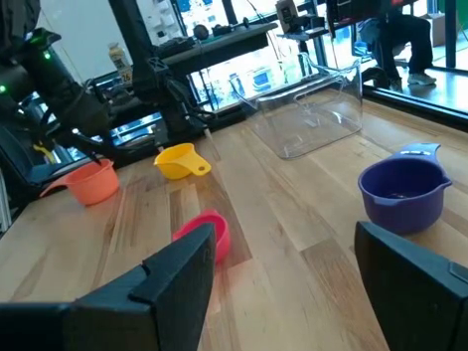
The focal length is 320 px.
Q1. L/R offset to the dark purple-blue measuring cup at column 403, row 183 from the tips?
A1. Right: 13.9 centimeters.

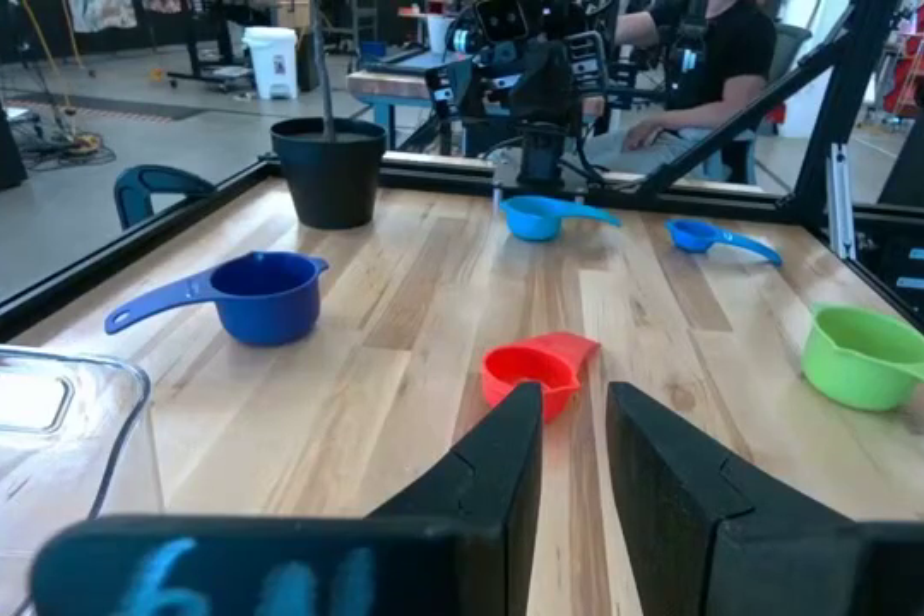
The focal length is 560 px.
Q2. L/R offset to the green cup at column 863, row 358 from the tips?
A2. Right: 21.6 centimeters.

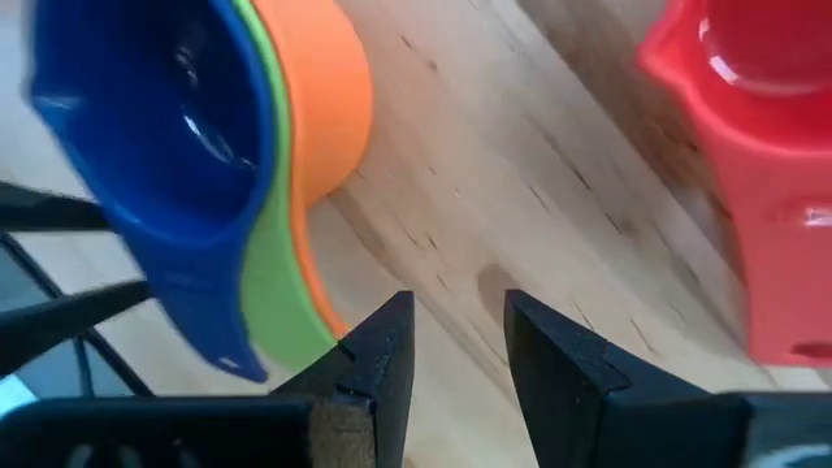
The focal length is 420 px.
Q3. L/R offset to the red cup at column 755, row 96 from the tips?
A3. Right: 6.8 centimeters.

